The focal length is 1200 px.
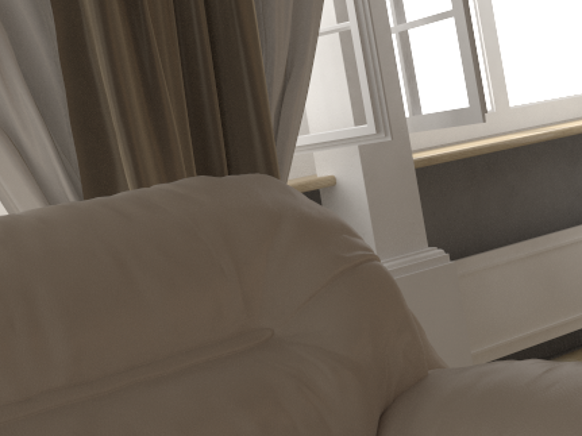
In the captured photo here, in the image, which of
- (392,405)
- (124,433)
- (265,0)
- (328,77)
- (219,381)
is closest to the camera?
(124,433)

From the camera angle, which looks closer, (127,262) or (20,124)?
(127,262)

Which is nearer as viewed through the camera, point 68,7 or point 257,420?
point 257,420

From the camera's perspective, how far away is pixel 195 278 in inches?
66.7

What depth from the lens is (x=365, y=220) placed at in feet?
11.1

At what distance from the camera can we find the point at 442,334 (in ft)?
11.3

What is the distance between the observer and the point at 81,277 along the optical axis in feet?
5.27

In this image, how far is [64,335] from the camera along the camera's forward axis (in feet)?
5.06

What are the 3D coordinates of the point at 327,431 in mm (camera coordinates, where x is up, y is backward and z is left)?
(-291, -1665, -49)

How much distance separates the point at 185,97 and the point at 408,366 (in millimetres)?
979

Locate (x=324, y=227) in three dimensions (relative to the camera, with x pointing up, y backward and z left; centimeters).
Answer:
(-1, -186, -5)

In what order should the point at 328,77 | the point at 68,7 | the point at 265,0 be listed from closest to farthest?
the point at 68,7
the point at 265,0
the point at 328,77

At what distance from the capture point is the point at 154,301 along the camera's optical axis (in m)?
1.64

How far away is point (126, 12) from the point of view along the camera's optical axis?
7.89 ft

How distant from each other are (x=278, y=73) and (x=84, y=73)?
0.54m

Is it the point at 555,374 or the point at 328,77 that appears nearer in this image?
the point at 555,374

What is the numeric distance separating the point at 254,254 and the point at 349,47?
1687 mm

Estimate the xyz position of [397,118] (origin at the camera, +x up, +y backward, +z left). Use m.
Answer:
(0.29, -3.46, -0.31)

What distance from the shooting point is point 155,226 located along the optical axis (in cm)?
174

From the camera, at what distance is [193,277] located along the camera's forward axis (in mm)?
1695

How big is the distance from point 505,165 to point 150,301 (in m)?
2.81

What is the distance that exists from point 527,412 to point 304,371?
12.1 inches

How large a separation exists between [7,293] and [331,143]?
1.83 meters
